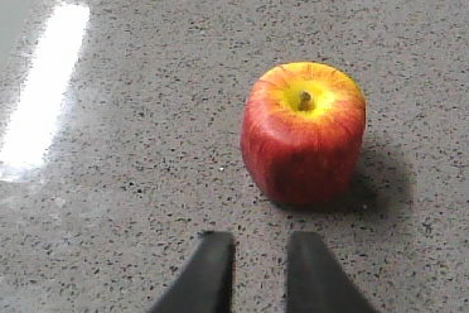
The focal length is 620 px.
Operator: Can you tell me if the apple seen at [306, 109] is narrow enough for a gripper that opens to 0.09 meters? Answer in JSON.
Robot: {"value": true}
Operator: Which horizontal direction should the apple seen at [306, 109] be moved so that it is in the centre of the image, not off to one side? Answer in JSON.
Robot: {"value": "left"}
